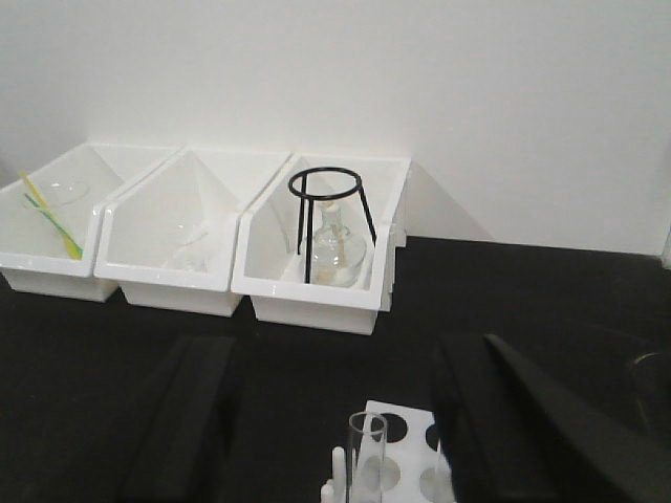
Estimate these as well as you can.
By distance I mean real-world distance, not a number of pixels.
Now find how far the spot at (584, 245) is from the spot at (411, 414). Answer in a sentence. The distance is about 43.8 cm.
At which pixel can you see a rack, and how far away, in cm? (404, 420), 32.2 cm
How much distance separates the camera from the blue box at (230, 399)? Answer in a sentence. I don't see any blue box in this image.
